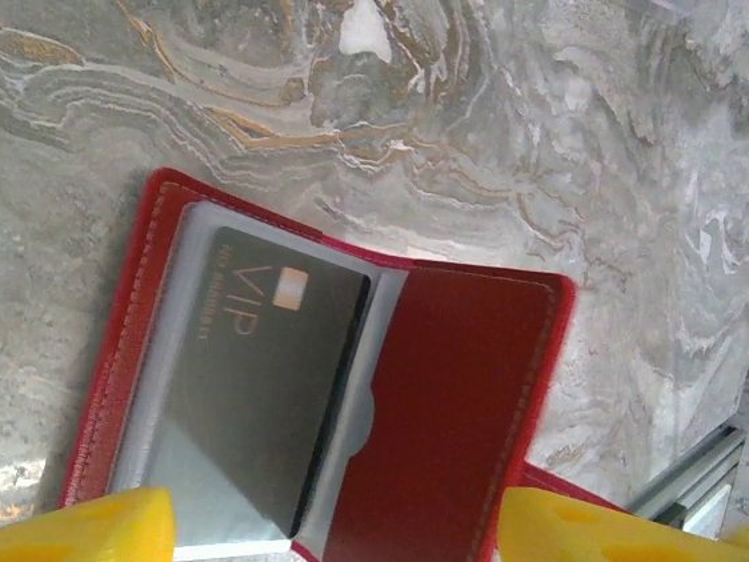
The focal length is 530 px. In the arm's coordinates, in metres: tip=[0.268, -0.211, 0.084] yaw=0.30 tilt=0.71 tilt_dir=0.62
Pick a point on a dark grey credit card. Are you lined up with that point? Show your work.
Dark grey credit card: at (256, 386)
Where the gripper would land, going straight down: (200, 416)
Gap right in the picture ≈ 0.017 m
Gap up in the picture ≈ 0.004 m
Picture right, in the arm's axes = (cos(yaw), sin(yaw)) = (cos(0.30), sin(0.30)) = (0.955, 0.296)
Picture up, in the arm's axes = (-sin(yaw), cos(yaw)) = (-0.296, 0.955)
Move = gap right × picture right + gap up × picture up = 0.017 × (0.955, 0.296) + 0.004 × (-0.296, 0.955) = (0.015, 0.009) m
Target = tip + move = (0.268, -0.211) + (0.015, 0.009) = (0.283, -0.202) m
Length of the move = √(0.015² + 0.009²) = 0.017 m
Lined up (within 0.02 m)? 0.017 < 0.02, so yes
